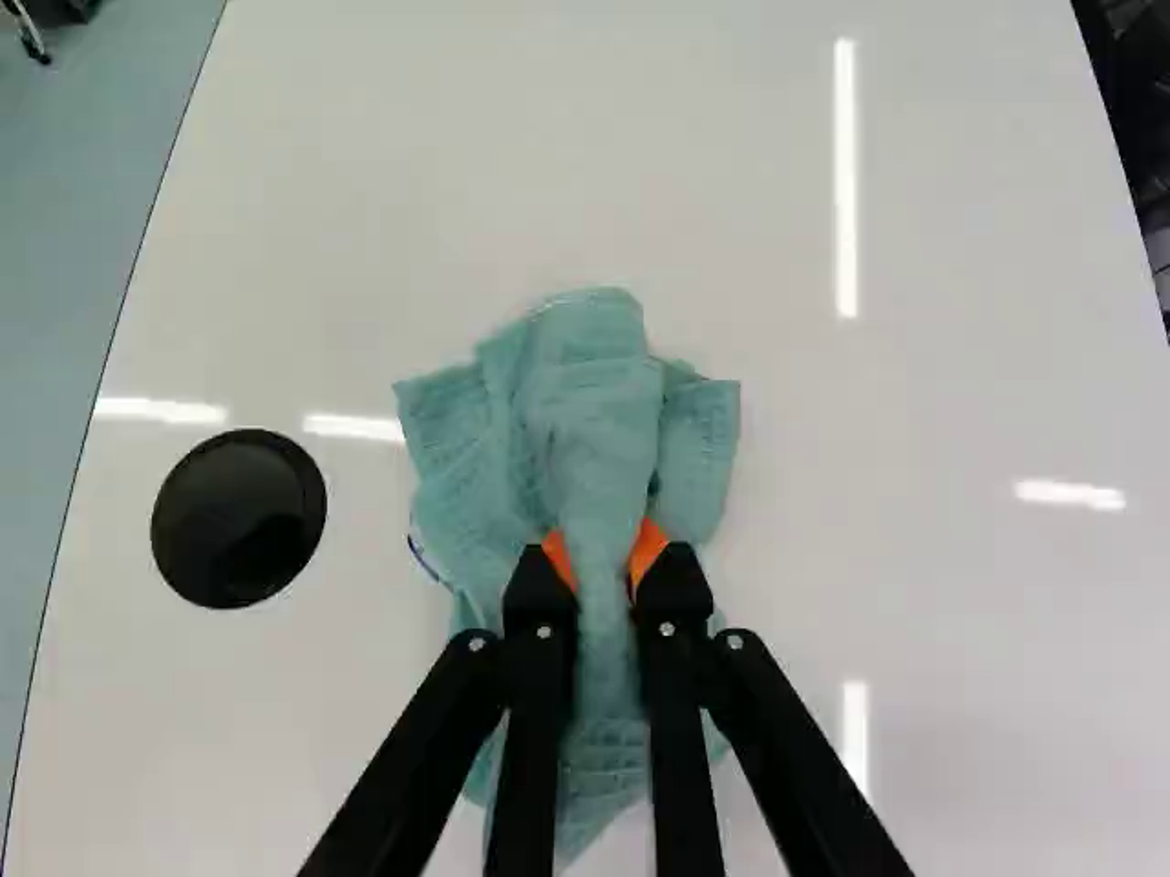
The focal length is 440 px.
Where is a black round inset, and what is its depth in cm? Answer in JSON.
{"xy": [238, 521], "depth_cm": 21.6}
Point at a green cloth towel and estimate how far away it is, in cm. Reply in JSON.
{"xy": [578, 433], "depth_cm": 15.3}
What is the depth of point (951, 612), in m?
0.208
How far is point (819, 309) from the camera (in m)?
0.240
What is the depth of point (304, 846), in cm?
18.7
